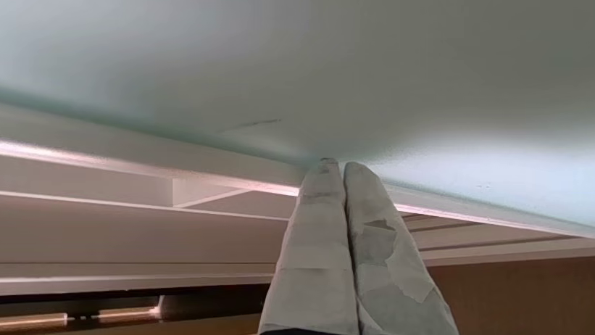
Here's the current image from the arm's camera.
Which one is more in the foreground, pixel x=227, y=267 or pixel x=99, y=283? pixel x=99, y=283
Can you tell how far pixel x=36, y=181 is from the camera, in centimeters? 58.1
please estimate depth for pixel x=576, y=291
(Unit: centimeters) 79.3
